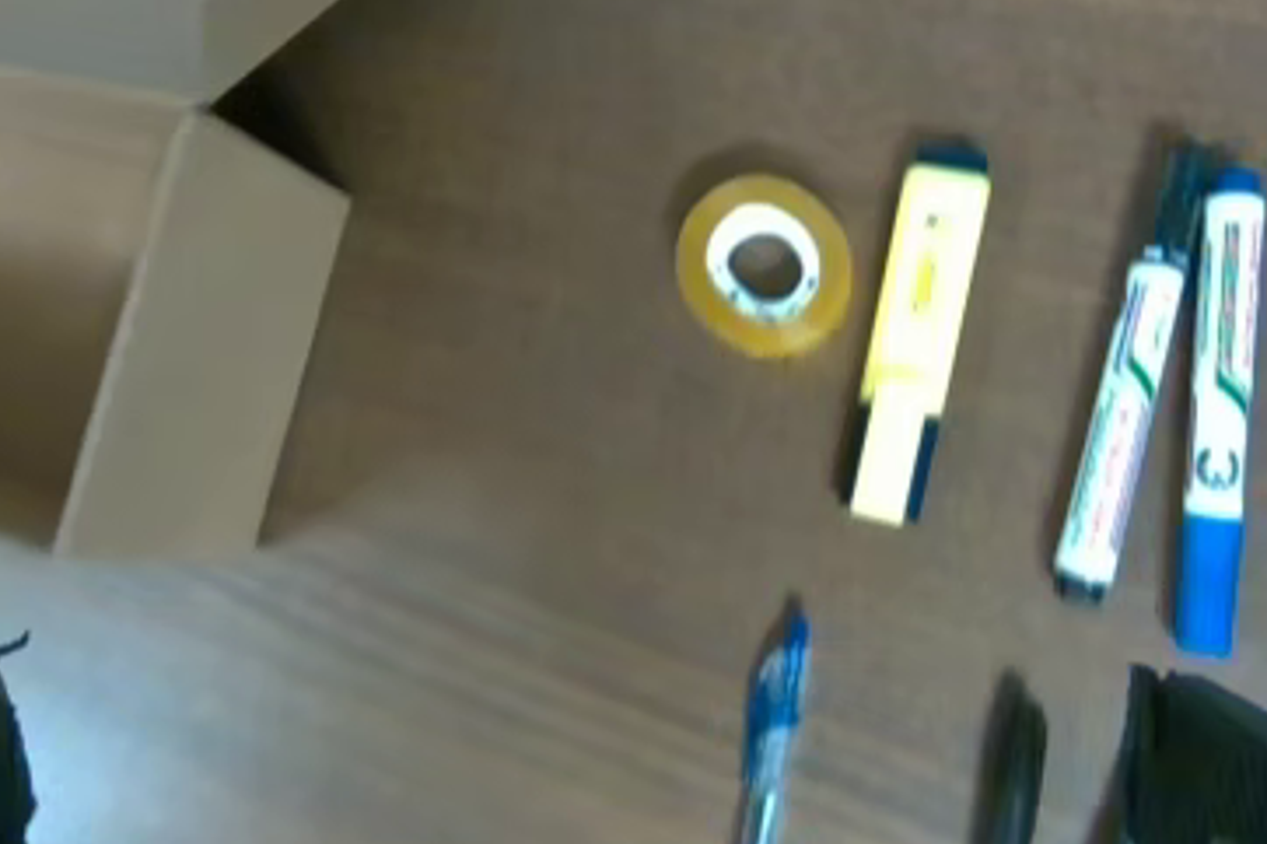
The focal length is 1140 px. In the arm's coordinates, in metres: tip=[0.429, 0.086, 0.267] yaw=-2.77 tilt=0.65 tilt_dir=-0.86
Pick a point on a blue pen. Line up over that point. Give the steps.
Blue pen: pixel (771, 723)
Going straight down, the gripper lands at: (807, 576)
Offset right in the picture ≈ -0.011 m
Offset up in the picture ≈ -0.045 m
Picture right, in the arm's axes = (cos(yaw), sin(yaw)) = (cos(-2.77), sin(-2.77)) = (-0.932, -0.363)
Picture up, in the arm's axes = (-sin(yaw), cos(yaw)) = (0.363, -0.932)
Move = offset right · picture right + offset up · picture up = -0.011 · (-0.932, -0.363) + (-0.045) · (0.363, -0.932) = (-0.006, 0.046) m
New position = tip + move = (0.429, 0.086) + (-0.006, 0.046) = (0.423, 0.132) m
Distance to move = √((-0.006)² + 0.046²) = 0.046 m
Lined up before the move (within 0.02 m)? 0.046 ≥ 0.02, so no
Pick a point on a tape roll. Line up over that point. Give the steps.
Tape roll: pixel (754, 208)
Going straight down, the gripper lands at: (807, 576)
Offset right in the picture ≈ -0.012 m
Offset up in the picture ≈ 0.115 m
Picture right, in the arm's axes = (cos(yaw), sin(yaw)) = (cos(-2.77), sin(-2.77)) = (-0.932, -0.363)
Picture up, in the arm's axes = (-sin(yaw), cos(yaw)) = (0.363, -0.932)
Move = offset right · picture right + offset up · picture up = -0.012 · (-0.932, -0.363) + 0.115 · (0.363, -0.932) = (0.053, -0.103) m
New position = tip + move = (0.429, 0.086) + (0.053, -0.103) = (0.482, -0.017) m
Distance to move = √(0.053² + (-0.103)²) = 0.116 m
Lined up before the move (within 0.02 m)? 0.116 ≥ 0.02, so no
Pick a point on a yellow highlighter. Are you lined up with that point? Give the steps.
Yellow highlighter: pixel (950, 176)
Going straight down, the gripper lands at: (807, 576)
Offset right in the picture ≈ 0.048 m
Offset up in the picture ≈ 0.122 m
Picture right, in the arm's axes = (cos(yaw), sin(yaw)) = (cos(-2.77), sin(-2.77)) = (-0.932, -0.363)
Picture up, in the arm's axes = (-sin(yaw), cos(yaw)) = (0.363, -0.932)
Move = offset right · picture right + offset up · picture up = 0.048 · (-0.932, -0.363) + 0.122 · (0.363, -0.932) = (0.000, -0.131) m
New position = tip + move = (0.429, 0.086) + (0.000, -0.131) = (0.429, -0.045) m
Distance to move = √(0.000² + (-0.131)²) = 0.131 m
Lined up (within 0.02 m)? 0.131 ≥ 0.02, so no
